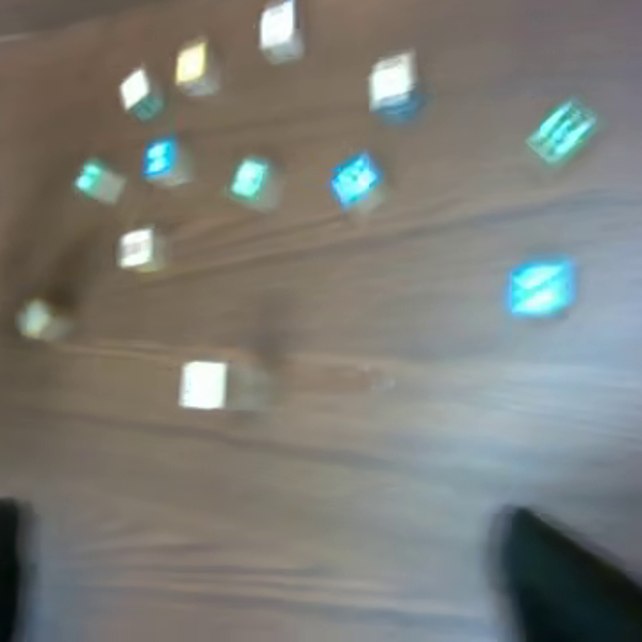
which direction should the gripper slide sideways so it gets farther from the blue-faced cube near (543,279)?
Left.

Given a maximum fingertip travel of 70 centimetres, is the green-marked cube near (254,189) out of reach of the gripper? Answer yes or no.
No.

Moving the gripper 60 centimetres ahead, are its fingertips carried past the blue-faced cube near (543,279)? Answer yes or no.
Yes.

